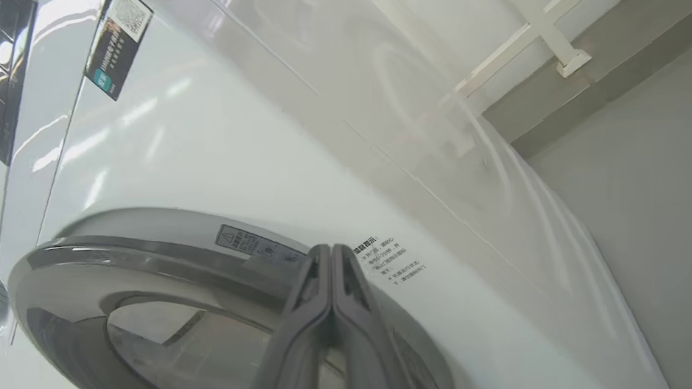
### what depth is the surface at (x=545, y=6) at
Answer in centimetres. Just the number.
84.4

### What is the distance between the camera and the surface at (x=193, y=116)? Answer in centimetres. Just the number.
20.2

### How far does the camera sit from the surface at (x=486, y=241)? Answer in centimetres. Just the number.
27.6

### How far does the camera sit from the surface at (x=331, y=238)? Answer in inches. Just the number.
9.4

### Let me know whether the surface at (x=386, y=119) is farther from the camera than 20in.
Nope.

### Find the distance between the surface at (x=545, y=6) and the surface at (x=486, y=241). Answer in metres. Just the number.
0.813

